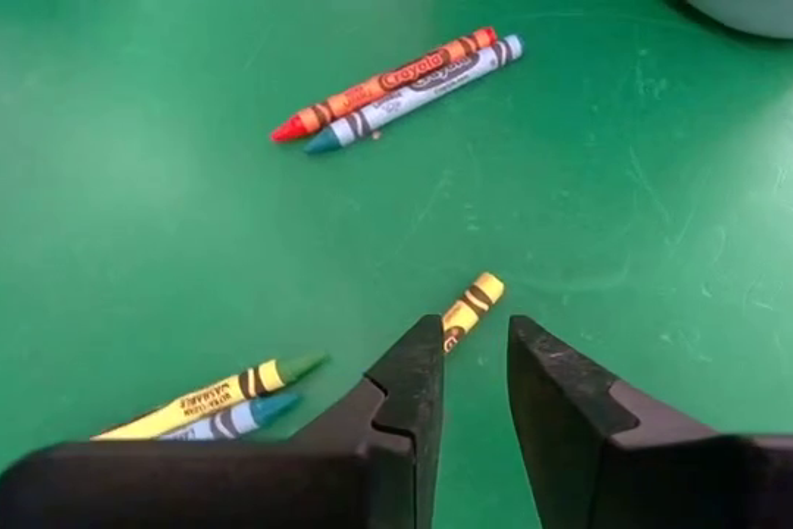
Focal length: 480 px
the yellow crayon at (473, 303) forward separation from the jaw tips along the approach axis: 0.03 m.
